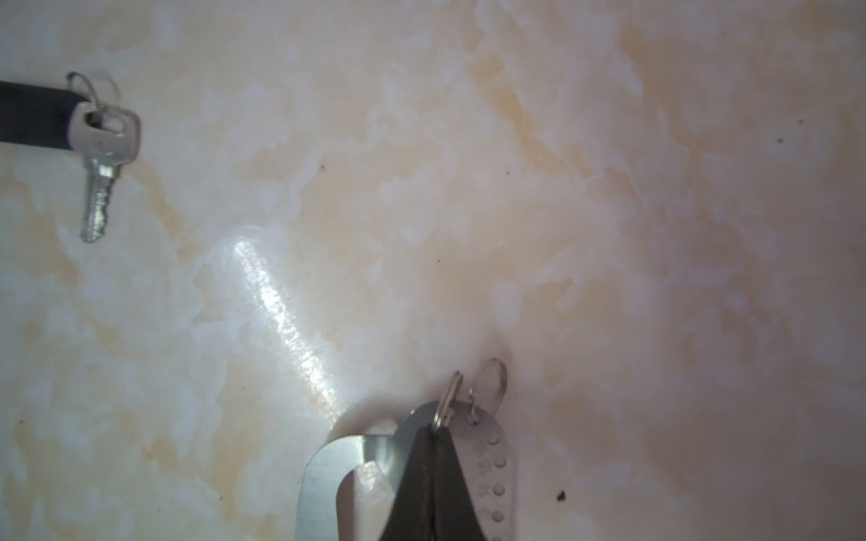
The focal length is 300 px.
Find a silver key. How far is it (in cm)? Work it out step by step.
Position in the image: (109, 149)
Endpoints: (83, 239), (110, 106)
Apparent size = √((110 - 83)² + (239 - 106)²) = 136 px
True size ≈ 5.3 cm
Depth = focal length · true size / apparent size = 300 · 5.3 / 136 = 11.7 cm
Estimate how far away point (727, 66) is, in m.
0.11
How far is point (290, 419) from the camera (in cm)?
12.7
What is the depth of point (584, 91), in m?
0.12
